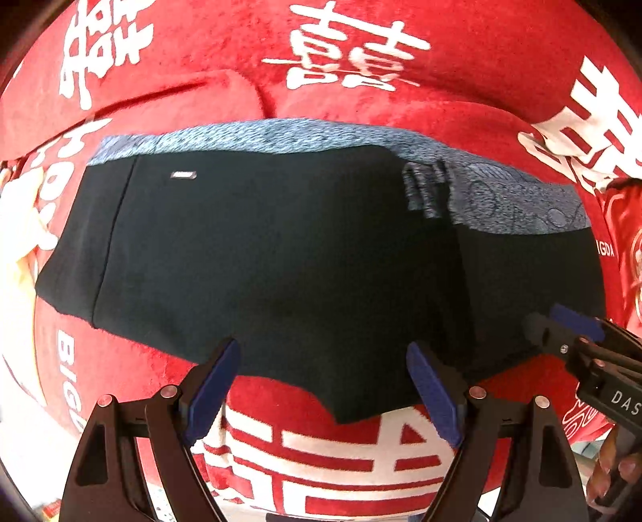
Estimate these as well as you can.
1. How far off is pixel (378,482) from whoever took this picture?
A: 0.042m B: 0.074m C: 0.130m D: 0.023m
C
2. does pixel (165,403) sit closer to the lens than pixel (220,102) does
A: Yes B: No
A
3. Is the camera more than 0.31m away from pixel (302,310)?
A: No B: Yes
A
